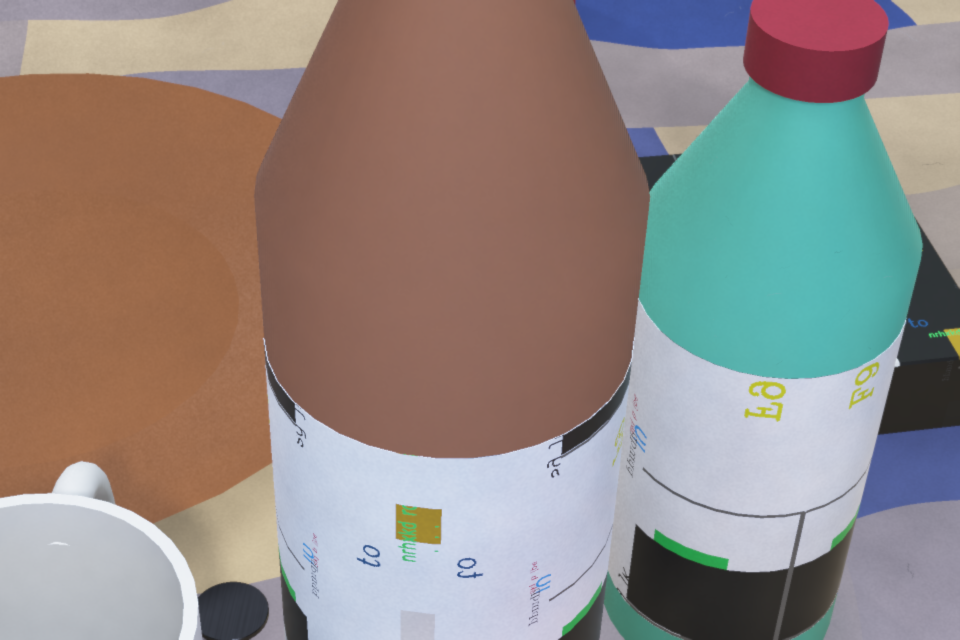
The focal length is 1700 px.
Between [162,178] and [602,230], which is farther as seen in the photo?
[162,178]

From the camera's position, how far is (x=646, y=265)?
1.334 feet

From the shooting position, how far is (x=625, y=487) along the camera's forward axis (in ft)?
1.478

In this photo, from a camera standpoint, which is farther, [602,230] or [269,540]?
[269,540]

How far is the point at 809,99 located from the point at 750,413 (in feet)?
0.259

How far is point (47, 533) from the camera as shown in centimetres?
39.7

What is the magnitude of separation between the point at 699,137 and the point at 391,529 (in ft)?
0.417

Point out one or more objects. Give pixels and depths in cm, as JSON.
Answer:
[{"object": "coin", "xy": [232, 611], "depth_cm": 48.1}]

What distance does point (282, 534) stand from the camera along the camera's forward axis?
1.216 feet

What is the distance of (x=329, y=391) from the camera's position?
320mm

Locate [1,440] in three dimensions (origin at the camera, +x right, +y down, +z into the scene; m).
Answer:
(-0.149, 0.037, 0.528)

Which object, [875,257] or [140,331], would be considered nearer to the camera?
[875,257]

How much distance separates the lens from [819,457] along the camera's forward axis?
0.415 metres

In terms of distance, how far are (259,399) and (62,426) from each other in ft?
0.205

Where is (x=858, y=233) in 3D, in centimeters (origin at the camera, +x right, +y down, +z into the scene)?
(8.5, -1.9, 38.2)

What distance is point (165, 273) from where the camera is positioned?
1.945ft

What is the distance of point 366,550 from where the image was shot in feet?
1.125

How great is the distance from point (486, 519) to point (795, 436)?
4.17 inches
